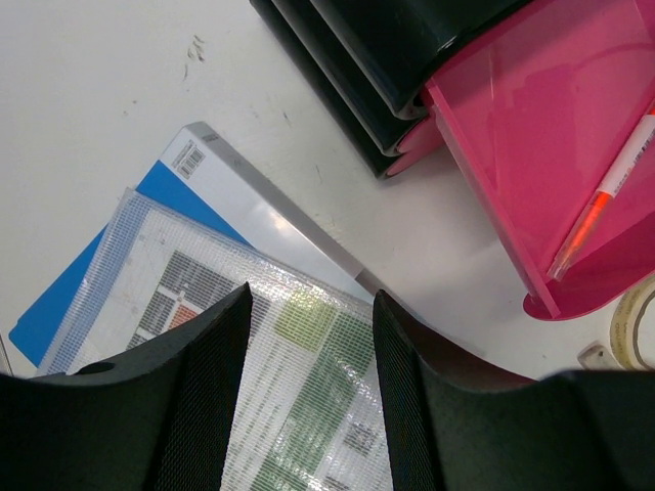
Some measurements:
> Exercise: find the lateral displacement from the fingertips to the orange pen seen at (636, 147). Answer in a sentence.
The lateral offset of the orange pen seen at (636, 147) from the gripper fingertips is 17.1 cm to the right.
